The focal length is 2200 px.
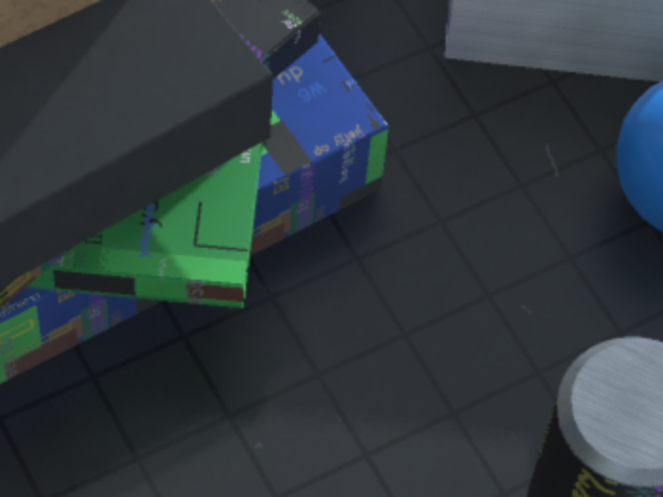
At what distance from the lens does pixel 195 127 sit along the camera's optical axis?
0.76 metres

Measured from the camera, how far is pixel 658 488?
690 millimetres

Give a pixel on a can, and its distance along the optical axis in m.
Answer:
(612, 479), 0.688 m

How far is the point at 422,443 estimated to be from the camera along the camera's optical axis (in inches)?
32.89

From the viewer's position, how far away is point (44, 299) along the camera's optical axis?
0.81 meters

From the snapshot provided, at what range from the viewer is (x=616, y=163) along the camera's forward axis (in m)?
0.87

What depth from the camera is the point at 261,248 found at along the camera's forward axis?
34.36 inches

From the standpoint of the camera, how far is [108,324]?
2.790ft

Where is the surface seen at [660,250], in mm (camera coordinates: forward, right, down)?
(884, 133, 1)

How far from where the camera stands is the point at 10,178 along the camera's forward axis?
74.0 cm
